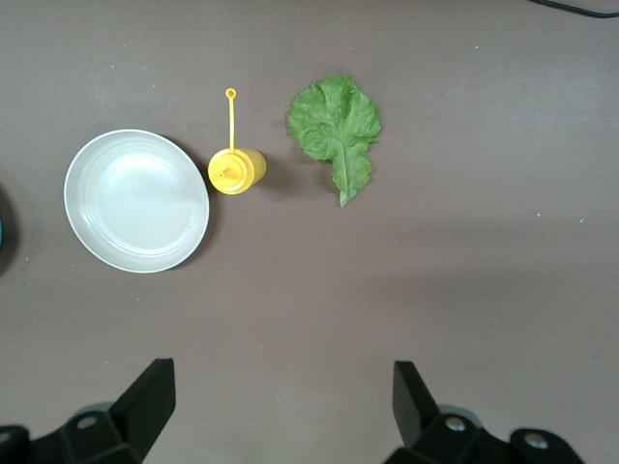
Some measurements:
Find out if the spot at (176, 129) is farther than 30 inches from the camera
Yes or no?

no

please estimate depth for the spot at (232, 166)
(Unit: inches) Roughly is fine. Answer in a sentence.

As far as I can tell, the spot at (232, 166) is 15 inches from the camera.

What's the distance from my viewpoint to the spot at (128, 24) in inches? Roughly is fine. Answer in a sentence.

As far as I can tell, the spot at (128, 24) is 19 inches from the camera.

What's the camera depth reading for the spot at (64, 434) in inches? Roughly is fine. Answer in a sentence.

From the lens, the spot at (64, 434) is about 4 inches away.

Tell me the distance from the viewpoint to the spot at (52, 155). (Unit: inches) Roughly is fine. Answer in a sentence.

The spot at (52, 155) is at a depth of 20 inches.

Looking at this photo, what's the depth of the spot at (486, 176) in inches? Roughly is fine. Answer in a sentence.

The distance from the camera to the spot at (486, 176) is 21 inches.

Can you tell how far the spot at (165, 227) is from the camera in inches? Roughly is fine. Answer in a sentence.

The distance between the lens and the spot at (165, 227) is 21 inches.

